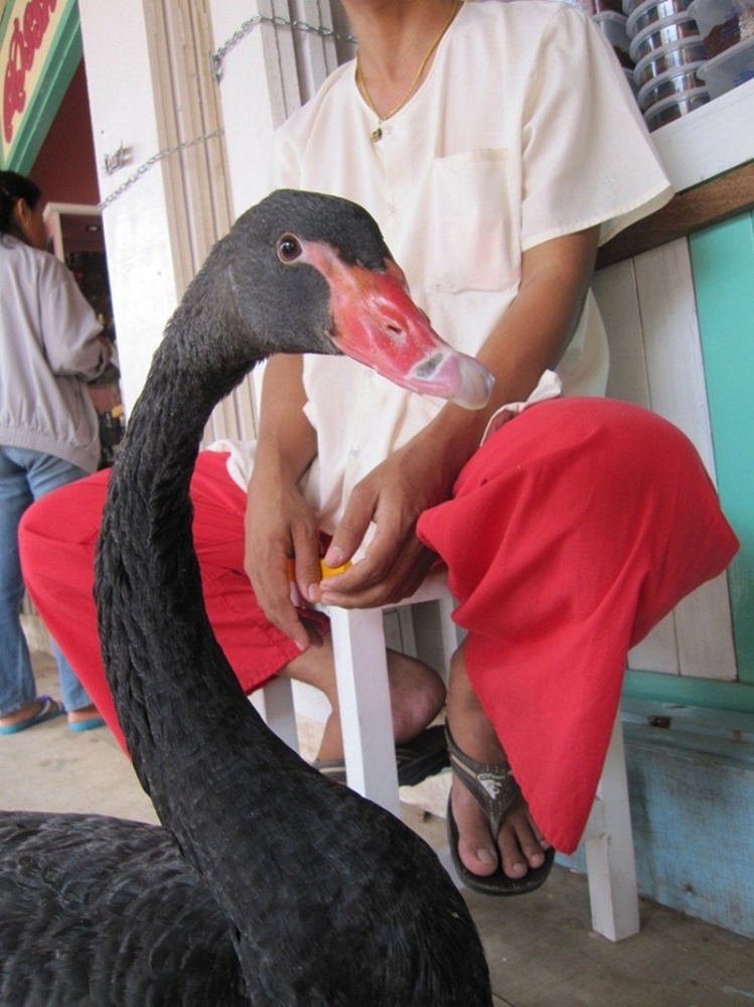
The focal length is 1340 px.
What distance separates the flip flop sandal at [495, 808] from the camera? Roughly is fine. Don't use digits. One hundred thirty-four centimetres
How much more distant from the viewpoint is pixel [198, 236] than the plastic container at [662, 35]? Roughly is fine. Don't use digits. Fifty-nine centimetres
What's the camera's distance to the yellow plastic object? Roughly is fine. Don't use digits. One hundred thirty-eight centimetres
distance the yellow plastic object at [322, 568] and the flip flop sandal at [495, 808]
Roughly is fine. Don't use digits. Thirty centimetres
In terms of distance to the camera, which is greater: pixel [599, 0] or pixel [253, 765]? Pixel [599, 0]
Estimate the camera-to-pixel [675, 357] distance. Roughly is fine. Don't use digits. One hundred fifty-four centimetres
